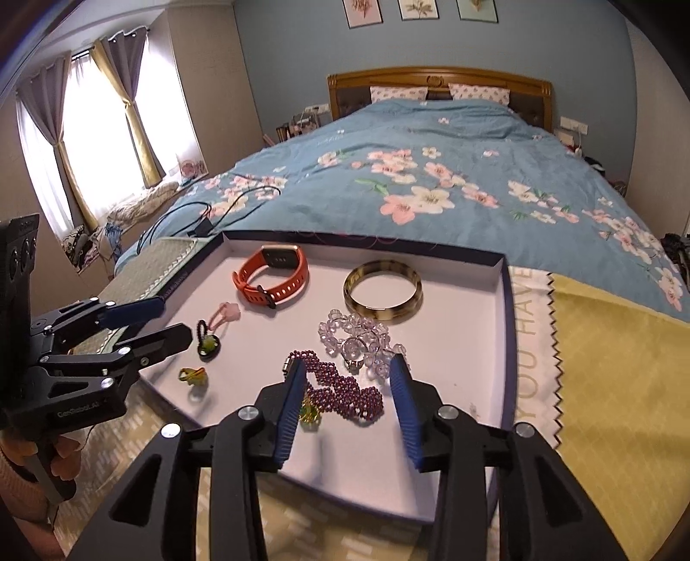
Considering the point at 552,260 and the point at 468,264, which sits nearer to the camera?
the point at 468,264

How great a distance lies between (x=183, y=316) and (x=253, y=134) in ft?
9.266

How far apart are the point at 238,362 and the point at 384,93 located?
207.0 centimetres

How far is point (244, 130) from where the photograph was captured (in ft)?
7.094

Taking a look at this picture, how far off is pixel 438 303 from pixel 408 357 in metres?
0.054

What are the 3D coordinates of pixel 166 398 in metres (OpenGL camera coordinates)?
(-0.137, -0.076, -0.157)

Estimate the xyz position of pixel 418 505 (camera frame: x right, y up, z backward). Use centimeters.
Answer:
(3.6, -10.4, -10.0)

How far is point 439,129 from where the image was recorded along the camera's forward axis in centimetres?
99.4

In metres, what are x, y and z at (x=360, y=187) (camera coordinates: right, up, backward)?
(0.028, 0.216, -0.481)

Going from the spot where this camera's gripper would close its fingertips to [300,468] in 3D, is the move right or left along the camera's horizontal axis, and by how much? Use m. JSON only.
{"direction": "left", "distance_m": 0.027}

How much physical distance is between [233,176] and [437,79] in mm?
1635

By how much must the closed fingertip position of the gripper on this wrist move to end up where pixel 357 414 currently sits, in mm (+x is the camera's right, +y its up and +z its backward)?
(5, -30, -14)

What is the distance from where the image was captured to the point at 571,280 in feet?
0.561

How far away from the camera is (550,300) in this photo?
0.557 ft

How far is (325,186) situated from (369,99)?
1.772 m

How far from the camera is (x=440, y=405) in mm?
83

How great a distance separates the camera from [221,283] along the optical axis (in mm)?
256

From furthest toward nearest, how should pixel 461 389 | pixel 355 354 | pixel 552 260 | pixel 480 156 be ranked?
pixel 480 156
pixel 552 260
pixel 355 354
pixel 461 389

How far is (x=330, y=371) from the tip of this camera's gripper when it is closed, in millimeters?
39

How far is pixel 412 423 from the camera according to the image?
77mm

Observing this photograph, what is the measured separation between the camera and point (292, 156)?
1000 millimetres

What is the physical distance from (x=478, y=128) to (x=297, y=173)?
41.45 inches

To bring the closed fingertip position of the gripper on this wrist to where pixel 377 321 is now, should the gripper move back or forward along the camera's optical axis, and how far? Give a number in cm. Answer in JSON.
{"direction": "forward", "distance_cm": 5.8}

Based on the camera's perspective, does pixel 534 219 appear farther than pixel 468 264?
Yes

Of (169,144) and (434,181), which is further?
(169,144)

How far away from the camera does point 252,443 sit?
0.217ft

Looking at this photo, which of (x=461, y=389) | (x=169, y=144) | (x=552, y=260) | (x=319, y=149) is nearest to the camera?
(x=461, y=389)
